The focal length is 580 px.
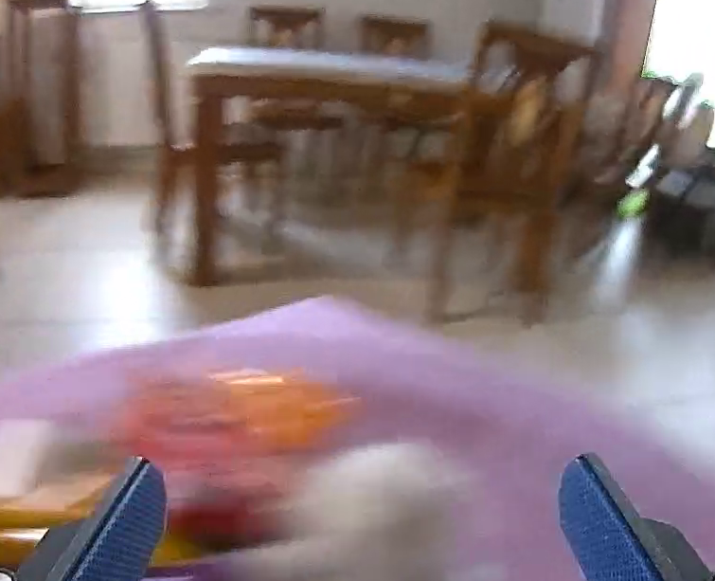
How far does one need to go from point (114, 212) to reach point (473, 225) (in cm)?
179.5

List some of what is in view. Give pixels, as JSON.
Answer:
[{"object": "purple tablecloth", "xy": [590, 444]}]

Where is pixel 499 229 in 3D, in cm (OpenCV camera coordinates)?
(64.4, -27.8, 259.5)

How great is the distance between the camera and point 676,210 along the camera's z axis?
275.3cm

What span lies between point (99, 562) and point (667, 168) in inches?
123.05

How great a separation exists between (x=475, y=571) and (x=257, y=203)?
9.140 ft

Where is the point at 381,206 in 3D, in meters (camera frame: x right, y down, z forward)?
(0.125, -0.444, 3.060)

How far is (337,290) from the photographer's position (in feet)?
7.141

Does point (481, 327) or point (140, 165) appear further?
point (140, 165)

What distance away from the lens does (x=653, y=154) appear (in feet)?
8.874

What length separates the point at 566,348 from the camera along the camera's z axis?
6.446 feet

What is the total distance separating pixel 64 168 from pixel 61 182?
0.125m

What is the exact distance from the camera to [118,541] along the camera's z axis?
3.36 inches

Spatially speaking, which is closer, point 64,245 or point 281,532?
point 281,532

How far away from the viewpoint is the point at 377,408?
366mm

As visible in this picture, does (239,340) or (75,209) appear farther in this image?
(75,209)

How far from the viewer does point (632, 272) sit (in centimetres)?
269.1

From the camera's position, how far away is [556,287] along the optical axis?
241.9 cm
